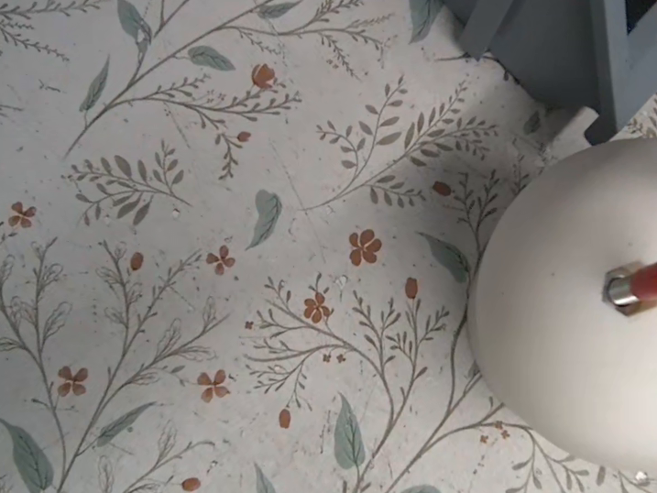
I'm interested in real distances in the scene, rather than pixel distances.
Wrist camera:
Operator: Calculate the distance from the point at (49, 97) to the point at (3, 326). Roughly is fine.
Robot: approx 10 cm
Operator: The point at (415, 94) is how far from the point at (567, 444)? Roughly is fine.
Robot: approx 18 cm
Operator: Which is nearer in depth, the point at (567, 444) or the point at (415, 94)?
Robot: It looks like the point at (567, 444) is nearer.
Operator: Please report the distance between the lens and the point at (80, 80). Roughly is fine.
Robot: Around 31 cm.
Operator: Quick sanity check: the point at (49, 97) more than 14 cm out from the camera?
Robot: Yes.
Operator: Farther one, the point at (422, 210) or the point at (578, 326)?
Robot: That's the point at (422, 210).
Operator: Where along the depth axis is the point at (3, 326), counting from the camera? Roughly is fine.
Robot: 29 cm from the camera.
